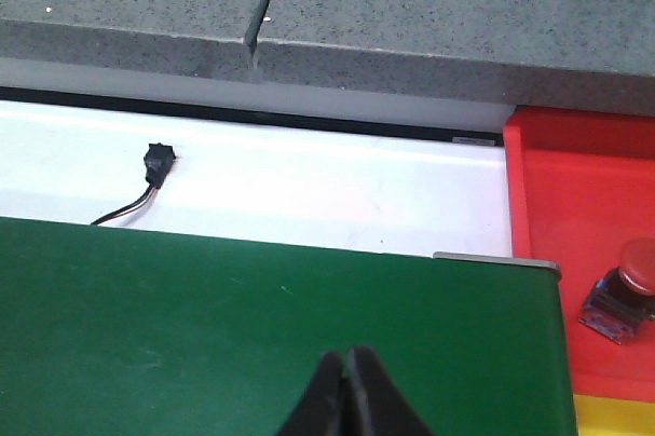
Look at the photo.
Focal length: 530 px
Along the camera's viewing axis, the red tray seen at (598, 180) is 46.4 cm out.
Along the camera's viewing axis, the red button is 32.4 cm out.
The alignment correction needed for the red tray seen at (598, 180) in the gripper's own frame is 21.6 cm to the right and 3.8 cm down.
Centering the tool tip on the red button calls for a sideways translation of 18.3 cm to the right.
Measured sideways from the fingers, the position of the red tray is 21.6 cm to the right.
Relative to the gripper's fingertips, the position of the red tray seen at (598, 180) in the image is higher.
